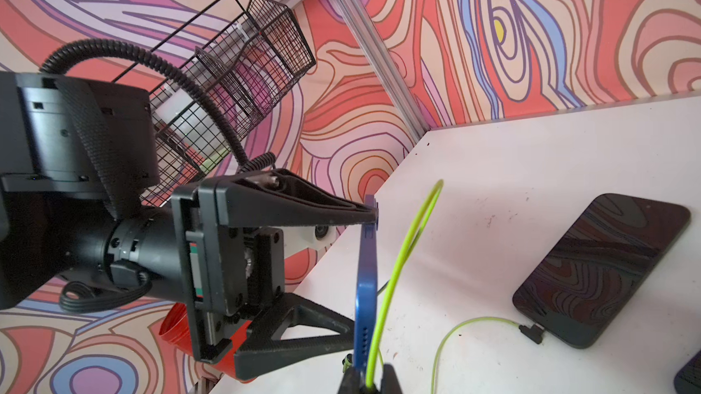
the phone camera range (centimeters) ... 24.7
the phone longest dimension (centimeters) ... 15.3
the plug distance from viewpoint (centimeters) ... 24.9
